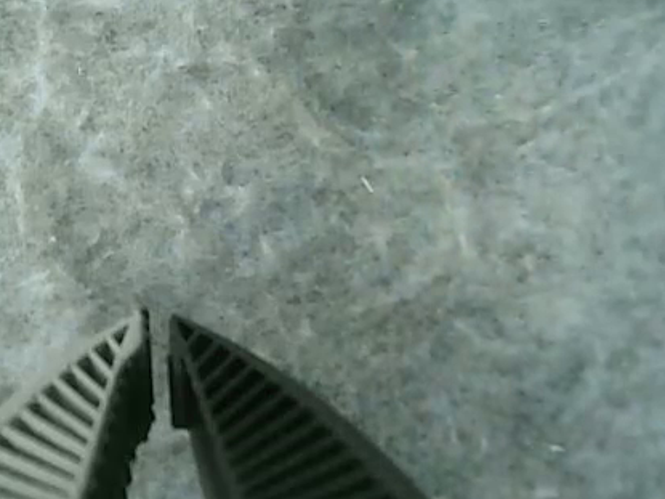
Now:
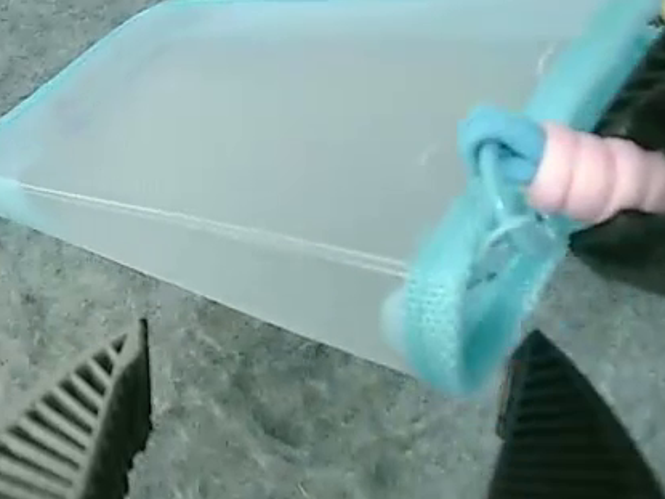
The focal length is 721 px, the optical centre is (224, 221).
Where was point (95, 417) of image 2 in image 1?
on the gripper
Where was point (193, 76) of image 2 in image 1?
out of view
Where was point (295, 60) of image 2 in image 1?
out of view
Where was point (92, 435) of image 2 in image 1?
on the gripper
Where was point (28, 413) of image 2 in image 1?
on the gripper
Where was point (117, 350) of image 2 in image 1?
on the gripper
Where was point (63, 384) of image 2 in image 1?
on the gripper
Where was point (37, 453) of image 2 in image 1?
on the gripper
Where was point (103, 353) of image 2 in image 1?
on the gripper
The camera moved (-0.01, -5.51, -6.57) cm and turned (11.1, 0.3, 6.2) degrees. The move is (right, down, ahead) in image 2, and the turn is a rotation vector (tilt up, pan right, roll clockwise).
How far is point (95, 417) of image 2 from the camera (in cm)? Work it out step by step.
In image 1: it moves with the camera, so can't triangulate
Depth by eye ~ 9.9 cm
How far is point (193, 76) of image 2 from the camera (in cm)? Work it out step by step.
In image 1: out of view, so can't triangulate
Depth by eye ~ 28.1 cm
